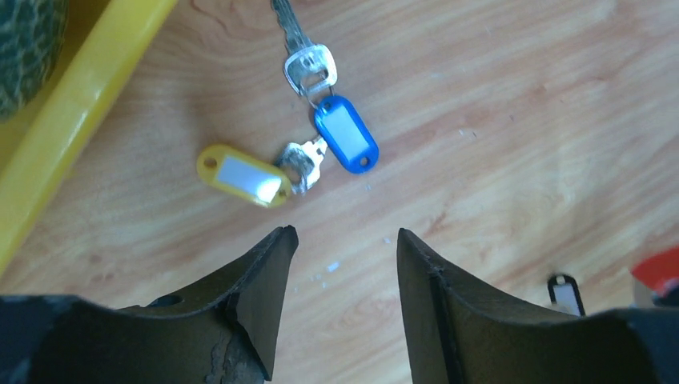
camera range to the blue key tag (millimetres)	182
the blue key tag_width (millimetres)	22
